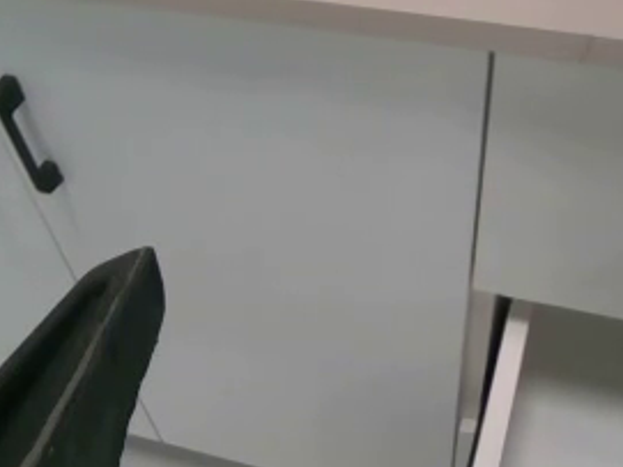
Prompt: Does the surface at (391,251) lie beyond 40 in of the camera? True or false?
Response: False.

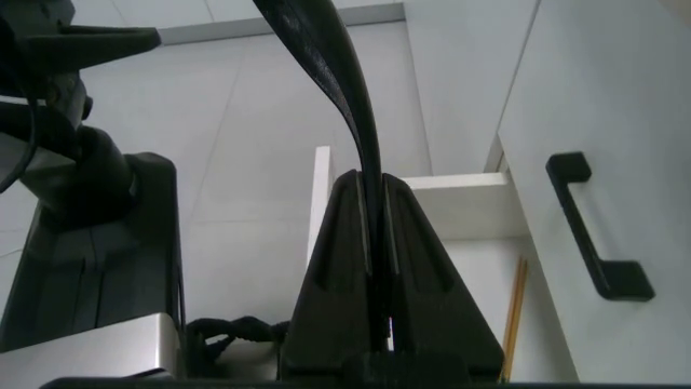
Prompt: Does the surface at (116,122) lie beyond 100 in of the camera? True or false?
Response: False.

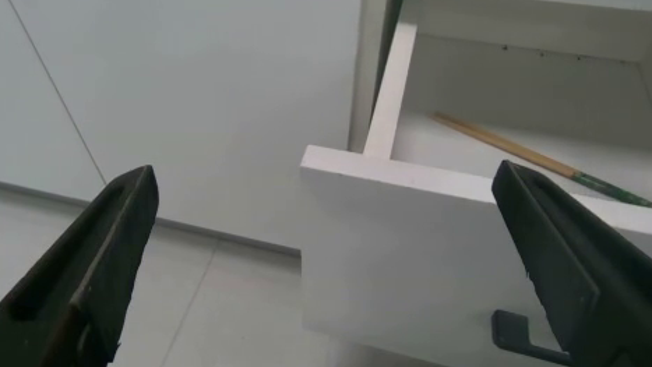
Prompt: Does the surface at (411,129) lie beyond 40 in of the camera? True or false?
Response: False.

